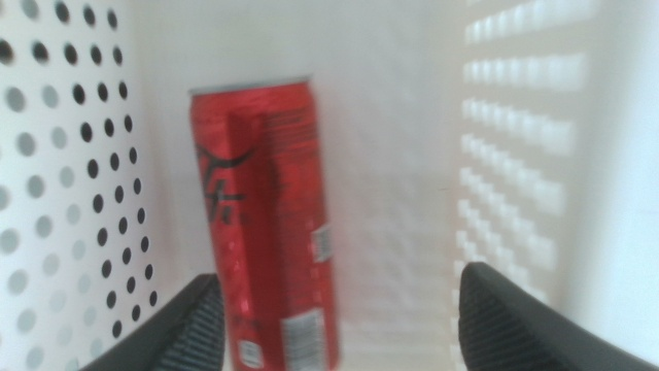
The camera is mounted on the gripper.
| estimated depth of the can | 19 cm |
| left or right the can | Left |
